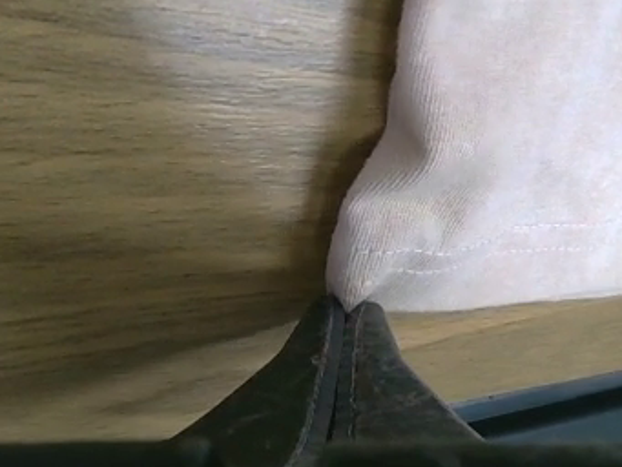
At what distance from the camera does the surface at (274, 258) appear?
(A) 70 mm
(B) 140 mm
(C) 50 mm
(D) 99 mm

B

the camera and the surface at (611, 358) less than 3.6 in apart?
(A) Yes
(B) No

B

